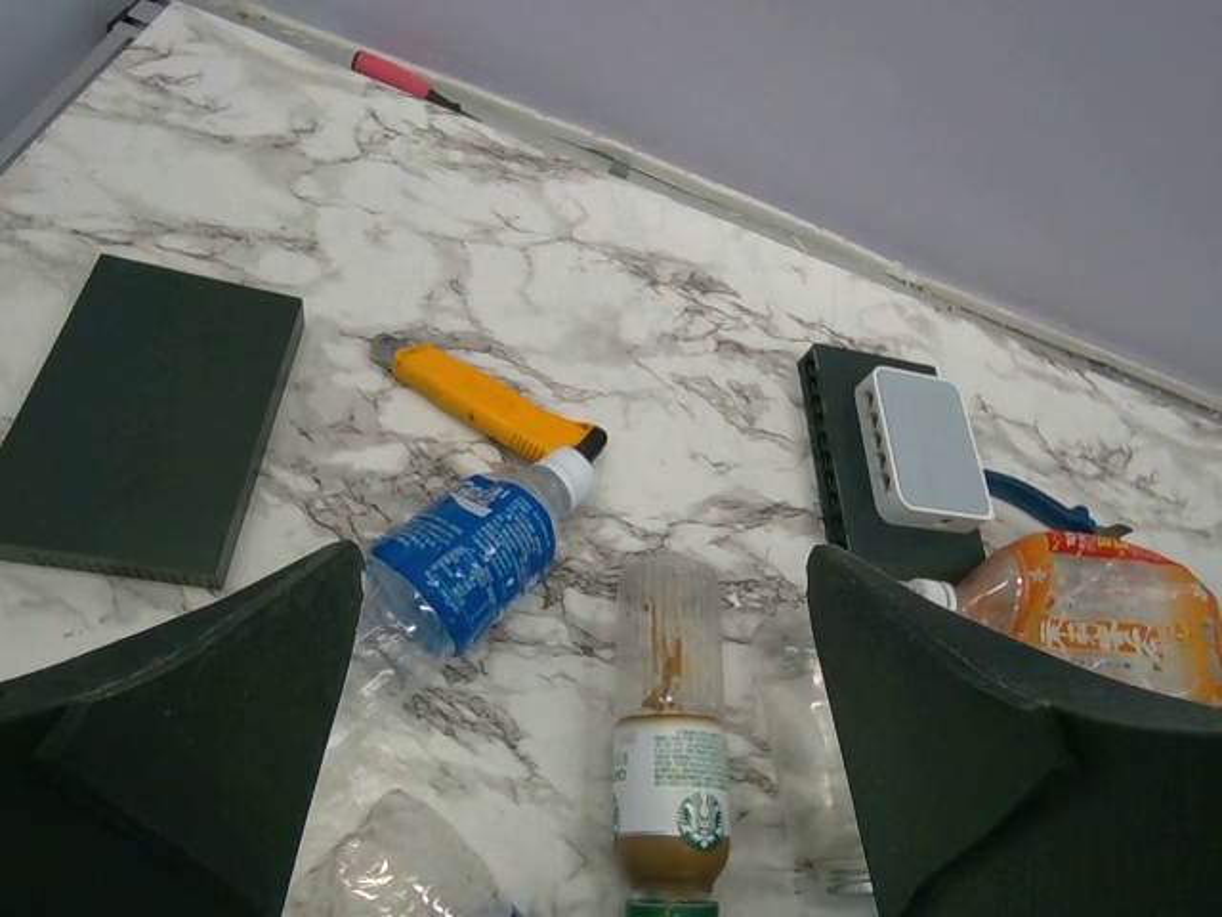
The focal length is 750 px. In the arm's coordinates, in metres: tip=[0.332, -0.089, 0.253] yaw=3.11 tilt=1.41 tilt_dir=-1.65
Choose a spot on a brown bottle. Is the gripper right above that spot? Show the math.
Brown bottle: at (669, 767)
Going straight down, the gripper lands at: (437, 756)
Gap right in the image ≈ 0.093 m
Gap up in the image ≈ -0.007 m
Image right, in the arm's axes = (cos(yaw), sin(yaw)) = (cos(3.11), sin(3.11)) = (-1.000, 0.032)
Image up, in the arm's axes = (-sin(yaw), cos(yaw)) = (-0.032, -1.000)
Move = gap right × image right + gap up × image up = 0.093 × (-1.000, 0.032) + (-0.007) × (-0.032, -1.000) = (-0.093, 0.010) m
Target = tip + move = (0.332, -0.089) + (-0.093, 0.010) = (0.239, -0.079) m
Length of the move = √((-0.093)² + 0.010²) = 0.094 m
Lined up (within 0.02 m)? 0.094 ≥ 0.02, so no
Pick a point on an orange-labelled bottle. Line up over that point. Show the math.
Orange-labelled bottle: at (1098, 612)
Going straight down, the gripper lands at: (437, 756)
Gap right in the image ≈ 0.368 m
Gap up in the image ≈ 0.091 m
Image right, in the arm's axes = (cos(yaw), sin(yaw)) = (cos(3.11), sin(3.11)) = (-1.000, 0.032)
Image up, in the arm's axes = (-sin(yaw), cos(yaw)) = (-0.032, -1.000)
Move = gap right × image right + gap up × image up = 0.368 × (-1.000, 0.032) + 0.091 × (-0.032, -1.000) = (-0.371, -0.079) m
Target = tip + move = (0.332, -0.089) + (-0.371, -0.079) = (-0.039, -0.168) m
Length of the move = √((-0.371)² + (-0.079)²) = 0.379 m
Already lined up (within 0.02 m)? 0.379 ≥ 0.02, so no
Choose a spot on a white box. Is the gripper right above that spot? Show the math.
White box: at (927, 449)
Going straight down, the gripper lands at: (437, 756)
Gap right in the image ≈ 0.271 m
Gap up in the image ≈ 0.187 m
Image right, in the arm's axes = (cos(yaw), sin(yaw)) = (cos(3.11), sin(3.11)) = (-1.000, 0.032)
Image up, in the arm's axes = (-sin(yaw), cos(yaw)) = (-0.032, -1.000)
Move = gap right × image right + gap up × image up = 0.271 × (-1.000, 0.032) + 0.187 × (-0.032, -1.000) = (-0.277, -0.178) m
Target = tip + move = (0.332, -0.089) + (-0.277, -0.178) = (0.055, -0.267) m
Length of the move = √((-0.277)² + (-0.178)²) = 0.329 m
Lined up (within 0.02 m)? 0.329 ≥ 0.02, so no
